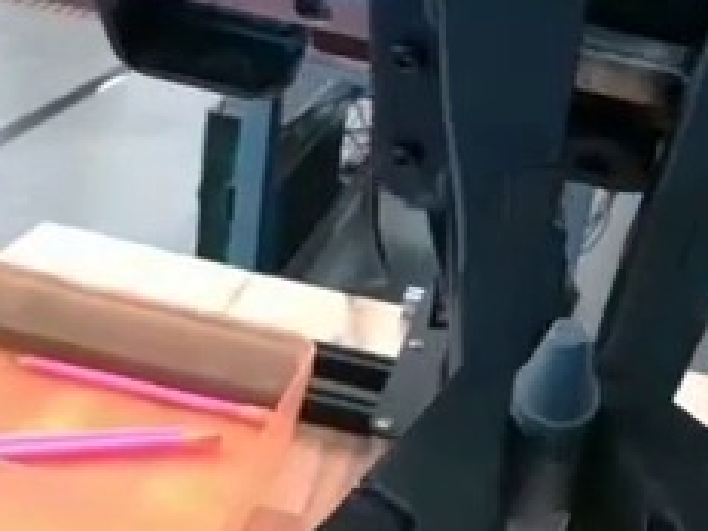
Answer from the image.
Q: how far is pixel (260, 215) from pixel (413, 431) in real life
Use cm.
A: Somewhere around 194.2 cm.
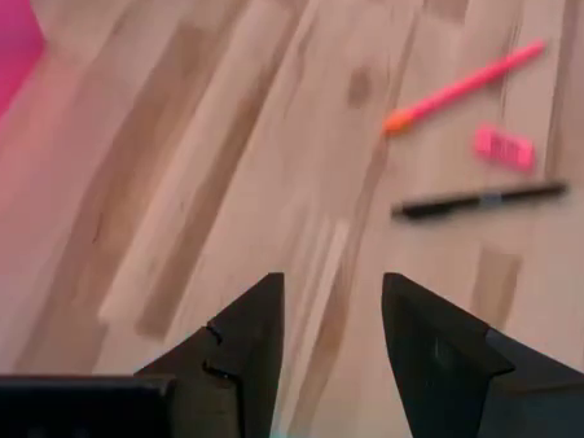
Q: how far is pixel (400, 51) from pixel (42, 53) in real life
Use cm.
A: Somewhere around 27.8 cm.
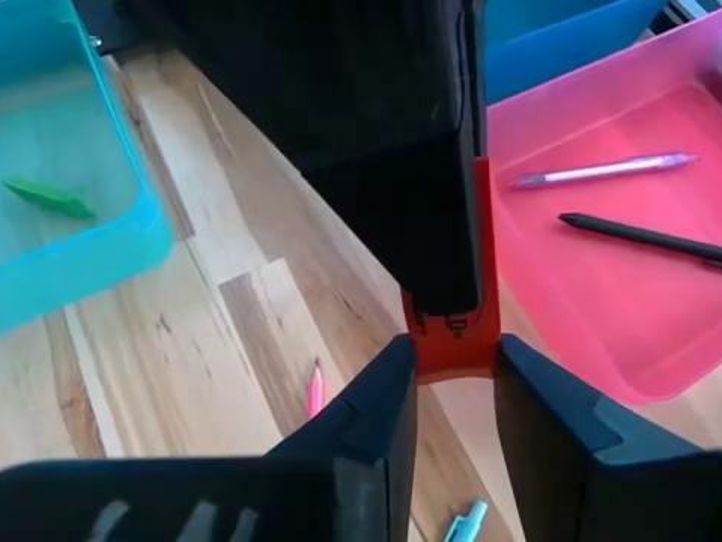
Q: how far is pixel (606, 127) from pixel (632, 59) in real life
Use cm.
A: Somewhere around 5.6 cm.
